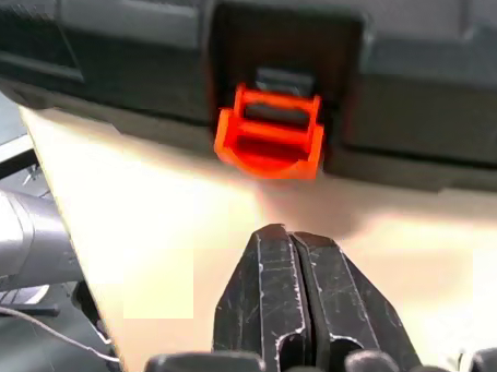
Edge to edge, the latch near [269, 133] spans 2.9 cm.
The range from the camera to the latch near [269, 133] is 12.0 cm.
